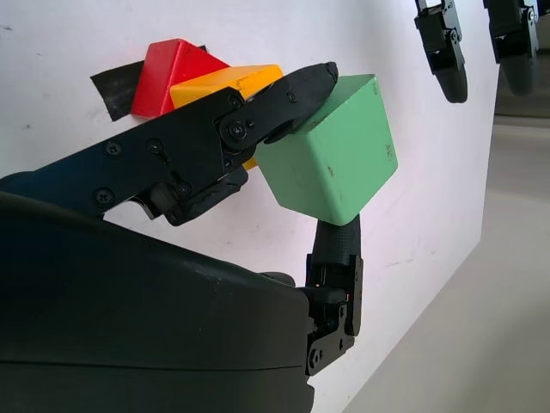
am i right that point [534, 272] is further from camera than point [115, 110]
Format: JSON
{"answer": true}
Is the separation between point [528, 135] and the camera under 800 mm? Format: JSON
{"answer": false}
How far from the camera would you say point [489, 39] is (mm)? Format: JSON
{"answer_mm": 591}
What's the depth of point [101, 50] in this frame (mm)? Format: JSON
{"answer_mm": 206}
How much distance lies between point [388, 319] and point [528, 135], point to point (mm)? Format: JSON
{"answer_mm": 1646}
